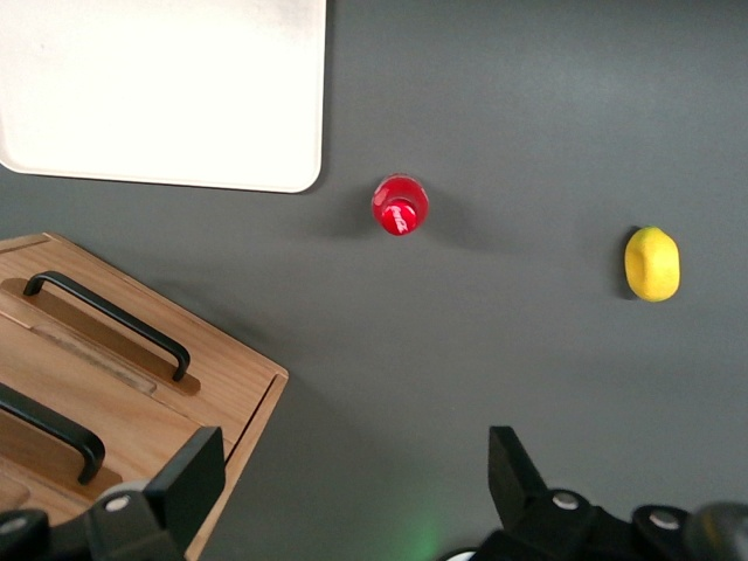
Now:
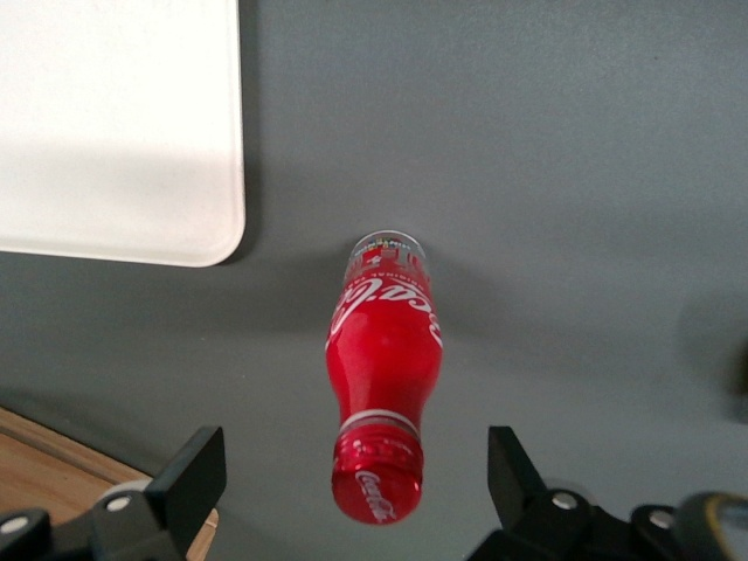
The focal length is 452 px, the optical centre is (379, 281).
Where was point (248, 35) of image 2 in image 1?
[328, 64]
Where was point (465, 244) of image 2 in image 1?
[445, 178]
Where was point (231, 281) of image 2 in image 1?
[309, 203]
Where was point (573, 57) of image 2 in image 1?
[497, 73]
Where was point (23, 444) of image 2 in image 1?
[173, 312]
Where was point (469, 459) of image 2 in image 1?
[454, 328]
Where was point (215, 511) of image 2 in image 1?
[286, 371]
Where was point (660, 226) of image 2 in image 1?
[556, 165]
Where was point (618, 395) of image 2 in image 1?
[545, 278]
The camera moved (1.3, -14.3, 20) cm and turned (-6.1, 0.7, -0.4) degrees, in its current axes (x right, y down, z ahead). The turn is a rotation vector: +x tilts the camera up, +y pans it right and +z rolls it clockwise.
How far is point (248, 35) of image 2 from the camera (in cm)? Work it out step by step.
In image 1: (328, 64)
Lens distortion: small
Without the rotation = (328, 64) rotated by (6.1, -0.7, 0.4) degrees = (321, 1)
Disparity in x = 321 - 248 = 73 px
Pixels from centre = 321 - 379 = -58 px
Depth = (focal length * move right - pixels from centre * move ahead) / disparity = (452 * 1.3 - (-58) * 20) / 73 = (587.6 - (-1160)) / 73 = 1747.6 / 73 = 23.9 cm
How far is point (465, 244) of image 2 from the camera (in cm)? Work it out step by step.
In image 1: (445, 178)
Lens distortion: small
Without the rotation = (445, 178) rotated by (6.1, -0.7, 0.4) degrees = (442, 127)
Disparity in y = 127 - 244 = -117 px
Pixels from centre = 127 - 281 = -154 px
Depth = (focal length * move down - pixels from centre * move ahead) / disparity = (452 * (-14.3) - (-154) * 20) / (-117) = (-6463.6 - (-3080)) / (-117) = -3383.6 / (-117) = 28.9 cm
